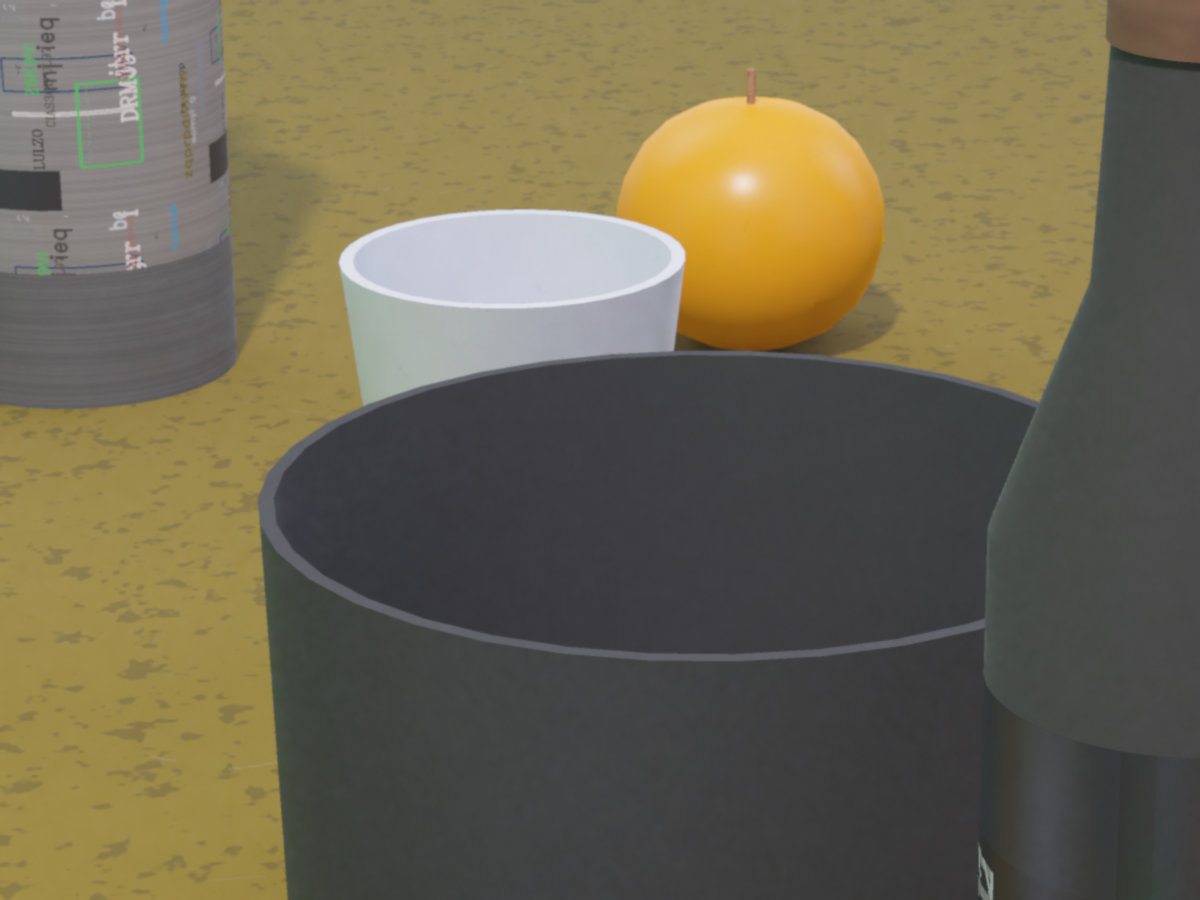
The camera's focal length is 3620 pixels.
Point (759, 858) appears at a camera distance of 0.62 metres.
In camera coordinates, point (272, 495) has a depth of 0.69 metres.
The image puts point (249, 218) at a depth of 1.22 metres.
Taking depth into account, point (272, 495) and point (734, 59) are 0.77 metres apart.
In this photo, of point (536, 831) and point (734, 59), the one closer to the camera is point (536, 831).
Seen from the camera, point (1098, 97) lies at a depth of 1.36 metres.
The direct distance between point (249, 218) and point (536, 831) works out to 0.62 metres.
Measured in 3D, the distance from point (759, 858) to point (1062, 103) is 0.77 metres.
